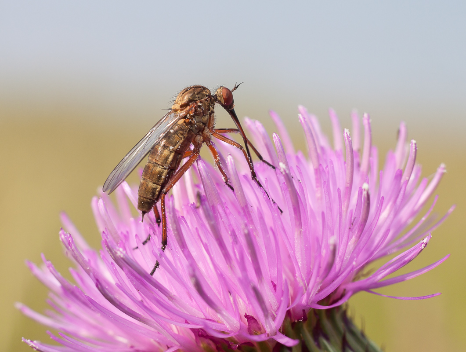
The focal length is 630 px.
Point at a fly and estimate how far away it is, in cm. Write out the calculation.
Pixel: (177, 148)
Endpoints: (138, 209), (238, 84)
Apparent size = √((238 - 138)² + (209 - 84)²) = 160 px
Real size ≈ 1.2 cm
Depth = focal length · real size / apparent size = 630 · 1.2 / 160 = 4.7 cm
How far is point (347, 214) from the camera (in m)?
0.038
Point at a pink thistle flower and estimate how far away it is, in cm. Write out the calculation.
Pixel: (243, 247)
Endpoints: (30, 315), (442, 175)
Apparent size = √((442 - 30)² + (315 - 175)²) = 435 px
Real size ≈ 2.5 cm
Depth = focal length · real size / apparent size = 630 · 2.5 / 435 = 3.6 cm
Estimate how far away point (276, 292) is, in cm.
3.5
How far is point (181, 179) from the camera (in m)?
0.043
